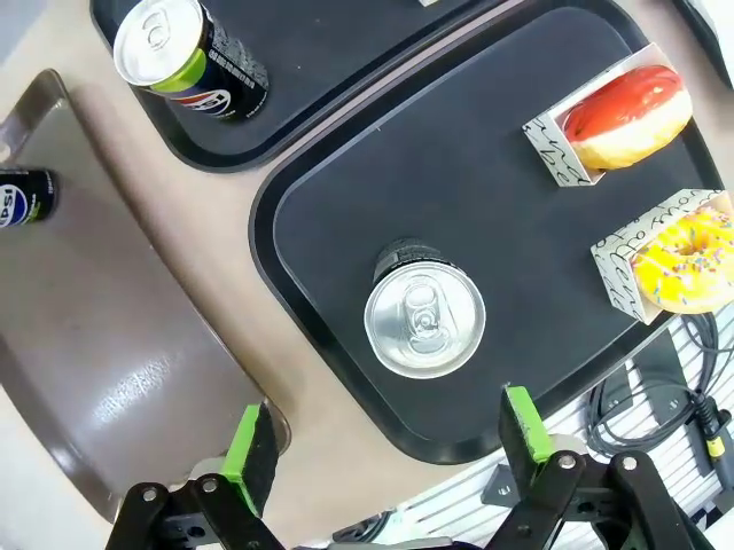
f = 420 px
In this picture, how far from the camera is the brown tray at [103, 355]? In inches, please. 12.6 in
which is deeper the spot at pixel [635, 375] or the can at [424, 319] the spot at pixel [635, 375]
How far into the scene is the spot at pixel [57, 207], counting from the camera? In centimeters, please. 29.4 cm
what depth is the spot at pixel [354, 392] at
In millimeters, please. 308 mm
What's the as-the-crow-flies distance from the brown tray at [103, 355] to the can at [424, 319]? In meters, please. 0.300 m
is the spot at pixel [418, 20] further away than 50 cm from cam no
